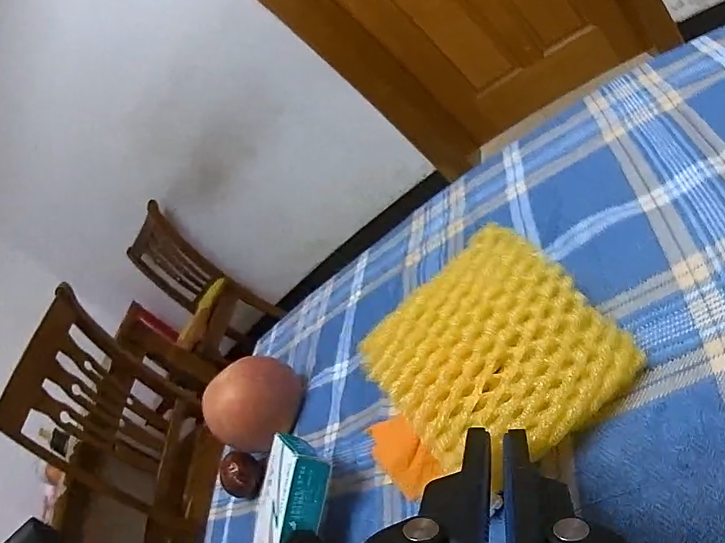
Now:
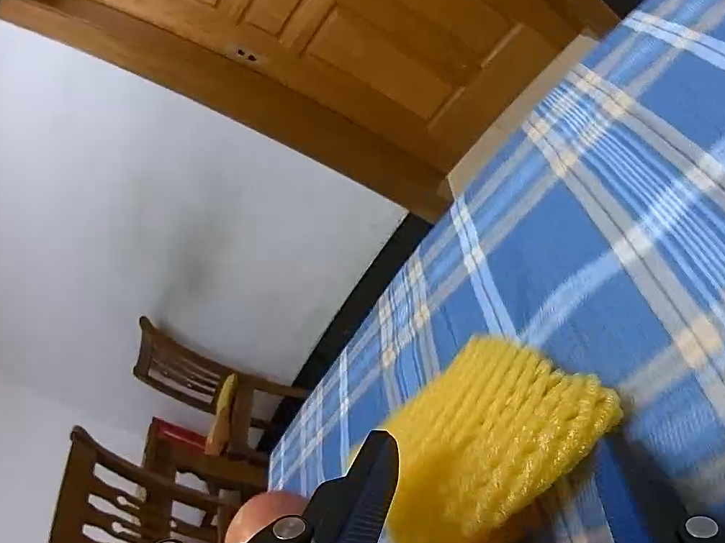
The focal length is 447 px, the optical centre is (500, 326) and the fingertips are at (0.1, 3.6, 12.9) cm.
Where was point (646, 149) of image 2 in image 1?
[682, 136]
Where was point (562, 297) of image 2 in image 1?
[588, 225]
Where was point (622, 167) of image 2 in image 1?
[660, 144]
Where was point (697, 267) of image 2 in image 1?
[701, 221]
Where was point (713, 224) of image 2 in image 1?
[720, 195]
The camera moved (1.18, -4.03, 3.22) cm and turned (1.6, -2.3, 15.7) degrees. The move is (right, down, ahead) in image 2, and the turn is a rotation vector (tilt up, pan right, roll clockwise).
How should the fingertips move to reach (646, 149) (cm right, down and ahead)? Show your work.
In image 1: (682, 136)
Lens distortion: too large to triangulate
Depth ≈ 15.9 cm
Right of the camera ≈ 5.7 cm
Down from the camera ≈ -6.9 cm
Offset = (right, down, depth) − fingertips = (5.7, -6.9, 15.9) − (0.1, 3.6, 12.9) = (5.6, -10.5, 3.0) cm
Between the fingers? no
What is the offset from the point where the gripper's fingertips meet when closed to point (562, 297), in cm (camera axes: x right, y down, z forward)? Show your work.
In image 1: (588, 225)
Lens distortion: small
Corrected for the turn = (588, 225) rotated by (-1.6, 2.3, -15.7) degrees = (577, 215)
Shift in y = 215 − 297 = -82 px
Pixels from centre = 215 − 326 = -111 px
Depth = (focal length × move down − pixels from centre × move ahead) ÷ shift = (447 × (-4.03) − (-111) × 3.22) ÷ (-82) = (-1801.41 − (-357.42)) ÷ (-82) = -1443.99 ÷ (-82) = 17.6 cm
Right of the camera = (x − centre x) × depth ÷ focal length = (562 − 500) × 17.6 ÷ 447 = 2.4 cm
Down from the camera = (y − centre y) × depth ÷ focal length = (297 − 326) × 17.6 ÷ 447 = -1.1 cm
Offset = (right, down, depth) − fingertips = (2.4, -1.1, 17.6) − (0.1, 3.6, 12.9) = (2.3, -4.7, 4.7) cm
Between the fingers? no
